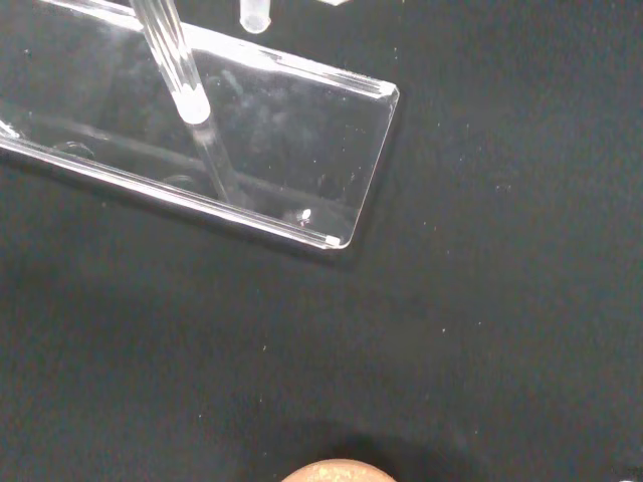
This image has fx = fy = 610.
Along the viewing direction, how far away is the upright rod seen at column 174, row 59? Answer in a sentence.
From the lens, the upright rod seen at column 174, row 59 is about 10.6 inches away.
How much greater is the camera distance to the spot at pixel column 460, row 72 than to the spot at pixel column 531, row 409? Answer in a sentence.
How much farther the spot at pixel column 460, row 72 is than the spot at pixel column 531, row 409 from the camera: 2.1 inches.
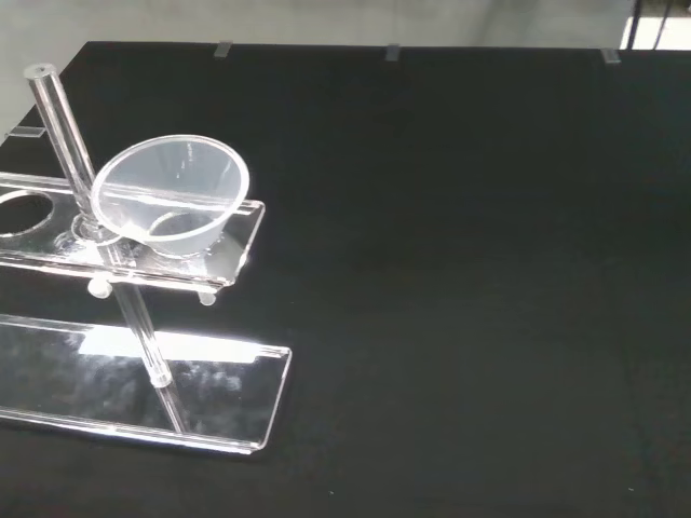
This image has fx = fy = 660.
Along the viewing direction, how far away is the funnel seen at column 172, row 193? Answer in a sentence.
From the lens, the funnel seen at column 172, row 193 is about 16.4 inches away.
